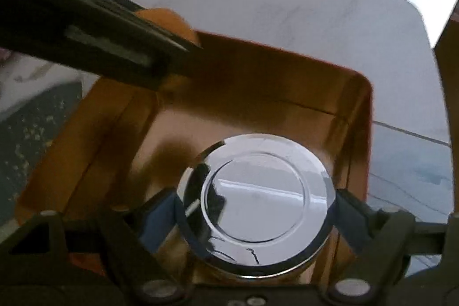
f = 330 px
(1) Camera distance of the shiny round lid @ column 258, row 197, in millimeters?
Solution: 133 millimeters or so.
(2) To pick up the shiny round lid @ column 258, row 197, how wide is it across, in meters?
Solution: Looks like 0.06 meters.
